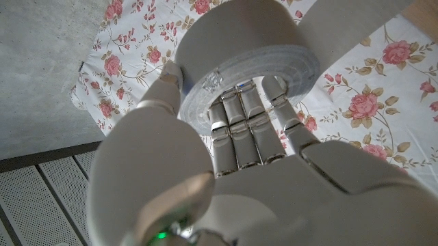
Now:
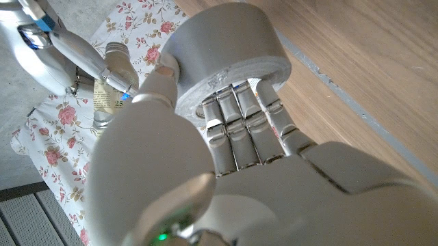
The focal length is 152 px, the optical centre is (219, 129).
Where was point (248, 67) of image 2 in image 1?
moved
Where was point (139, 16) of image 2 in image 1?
out of view
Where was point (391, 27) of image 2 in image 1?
out of view
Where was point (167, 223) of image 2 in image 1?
on the gripper
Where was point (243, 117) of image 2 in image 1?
moved
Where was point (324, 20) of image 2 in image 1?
out of view
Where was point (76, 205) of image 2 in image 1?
hidden
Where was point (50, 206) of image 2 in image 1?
hidden
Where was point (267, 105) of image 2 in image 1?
moved
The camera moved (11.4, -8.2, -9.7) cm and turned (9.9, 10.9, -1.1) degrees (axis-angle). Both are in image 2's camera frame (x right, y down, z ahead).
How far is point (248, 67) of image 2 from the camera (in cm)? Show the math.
In image 1: it moved, so can't triangulate
Depth ≈ 10.3 cm
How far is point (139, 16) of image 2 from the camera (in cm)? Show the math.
In image 1: out of view, so can't triangulate
Depth ≈ 59.9 cm
